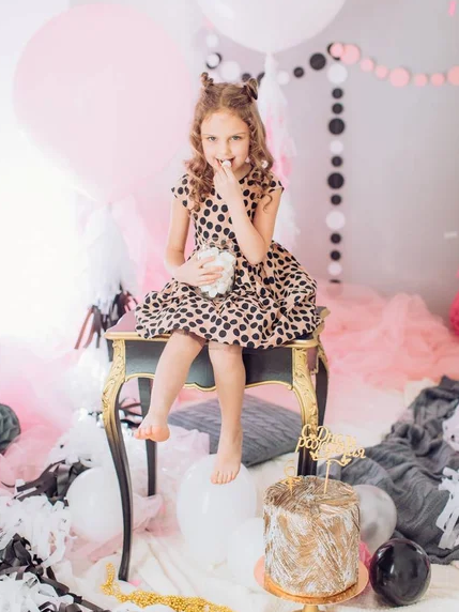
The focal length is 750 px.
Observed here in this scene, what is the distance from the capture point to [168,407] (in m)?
1.75

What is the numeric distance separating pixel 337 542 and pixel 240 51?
306cm

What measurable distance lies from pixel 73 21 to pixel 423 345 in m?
2.12

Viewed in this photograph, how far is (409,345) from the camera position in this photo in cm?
359

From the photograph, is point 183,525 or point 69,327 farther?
point 69,327

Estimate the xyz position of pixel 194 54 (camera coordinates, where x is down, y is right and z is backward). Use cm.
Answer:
(-128, -18, -385)

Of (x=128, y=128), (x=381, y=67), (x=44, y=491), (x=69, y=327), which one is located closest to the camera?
(x=44, y=491)

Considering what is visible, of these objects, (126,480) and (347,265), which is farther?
(347,265)

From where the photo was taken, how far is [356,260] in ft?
13.6

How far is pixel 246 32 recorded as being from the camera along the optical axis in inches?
117

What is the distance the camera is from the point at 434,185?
3995 millimetres

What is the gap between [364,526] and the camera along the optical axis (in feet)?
6.33

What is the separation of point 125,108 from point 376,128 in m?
1.89

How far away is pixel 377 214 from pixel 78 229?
1691 millimetres

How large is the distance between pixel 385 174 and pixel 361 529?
8.20 feet

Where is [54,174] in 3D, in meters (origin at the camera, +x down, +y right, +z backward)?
(-0.54, -0.72, -3.09)

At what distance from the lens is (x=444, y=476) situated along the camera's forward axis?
2343mm

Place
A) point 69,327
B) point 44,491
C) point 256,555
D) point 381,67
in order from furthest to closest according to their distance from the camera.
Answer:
point 381,67, point 69,327, point 44,491, point 256,555

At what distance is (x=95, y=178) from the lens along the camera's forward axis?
8.47 ft

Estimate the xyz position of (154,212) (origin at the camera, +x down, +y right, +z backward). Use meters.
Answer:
(-0.45, -0.36, -3.63)

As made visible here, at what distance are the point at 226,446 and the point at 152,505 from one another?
1.63 ft

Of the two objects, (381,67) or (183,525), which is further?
(381,67)

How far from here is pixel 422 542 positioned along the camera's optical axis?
2.06 meters
